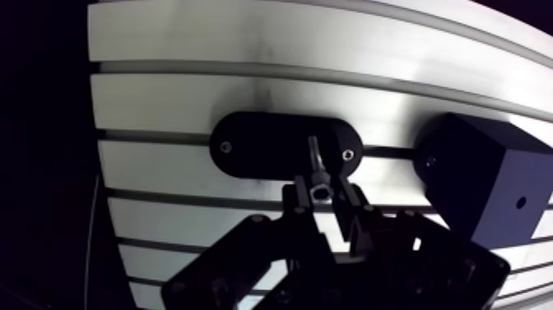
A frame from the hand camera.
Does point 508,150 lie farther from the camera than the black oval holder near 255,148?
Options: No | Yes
No
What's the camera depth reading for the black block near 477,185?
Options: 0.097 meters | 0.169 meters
0.169 meters
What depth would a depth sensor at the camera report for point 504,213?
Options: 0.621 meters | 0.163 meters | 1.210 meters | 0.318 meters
0.163 meters
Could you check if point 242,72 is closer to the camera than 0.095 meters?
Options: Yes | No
No
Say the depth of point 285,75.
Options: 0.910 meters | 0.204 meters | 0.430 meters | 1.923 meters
0.204 meters
